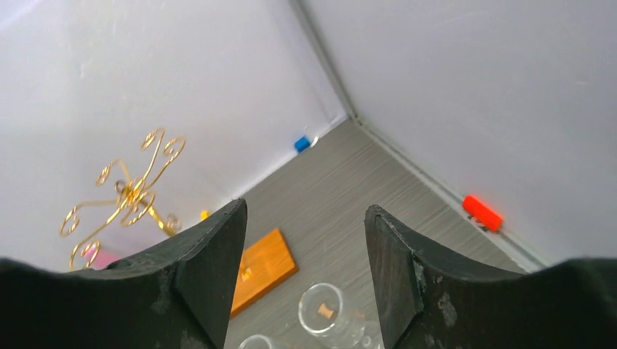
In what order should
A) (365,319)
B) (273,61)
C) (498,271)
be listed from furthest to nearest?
(273,61) → (365,319) → (498,271)

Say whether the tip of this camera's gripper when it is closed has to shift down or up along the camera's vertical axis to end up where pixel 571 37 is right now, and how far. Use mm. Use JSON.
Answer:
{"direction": "up", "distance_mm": 117}

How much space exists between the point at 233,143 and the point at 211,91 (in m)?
0.15

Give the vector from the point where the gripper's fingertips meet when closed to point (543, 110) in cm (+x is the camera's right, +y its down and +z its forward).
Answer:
(22.2, -7.8, 14.3)

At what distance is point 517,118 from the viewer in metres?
0.33

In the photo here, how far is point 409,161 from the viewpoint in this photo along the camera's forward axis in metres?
0.68

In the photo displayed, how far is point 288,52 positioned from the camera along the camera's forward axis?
765mm

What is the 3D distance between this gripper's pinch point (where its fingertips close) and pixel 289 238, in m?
0.57

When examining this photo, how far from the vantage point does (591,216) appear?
324 millimetres

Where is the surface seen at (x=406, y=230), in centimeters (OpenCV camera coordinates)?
(3.3, 1.9, 10.7)

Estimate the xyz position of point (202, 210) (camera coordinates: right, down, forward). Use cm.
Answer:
(-31.0, 10.1, 90.4)

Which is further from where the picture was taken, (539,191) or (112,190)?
(112,190)

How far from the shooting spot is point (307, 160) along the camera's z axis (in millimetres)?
853

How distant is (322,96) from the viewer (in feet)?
2.84

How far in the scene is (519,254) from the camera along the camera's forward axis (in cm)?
47.6

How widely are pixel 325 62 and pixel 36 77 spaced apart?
606 mm

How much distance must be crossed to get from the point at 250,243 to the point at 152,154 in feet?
1.07

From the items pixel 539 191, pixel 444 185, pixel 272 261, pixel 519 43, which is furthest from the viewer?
pixel 272 261

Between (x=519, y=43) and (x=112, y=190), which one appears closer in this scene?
(x=519, y=43)

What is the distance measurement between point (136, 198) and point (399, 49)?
0.46 meters

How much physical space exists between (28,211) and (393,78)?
85.7cm

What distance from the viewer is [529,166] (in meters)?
0.36

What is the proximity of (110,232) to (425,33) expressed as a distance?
0.87 metres

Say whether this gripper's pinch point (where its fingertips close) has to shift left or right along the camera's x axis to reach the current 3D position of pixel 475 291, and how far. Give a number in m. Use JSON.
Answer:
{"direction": "right", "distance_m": 0.029}

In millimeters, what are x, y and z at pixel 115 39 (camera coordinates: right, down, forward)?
(-387, -270, 618)

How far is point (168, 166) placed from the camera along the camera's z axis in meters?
0.80
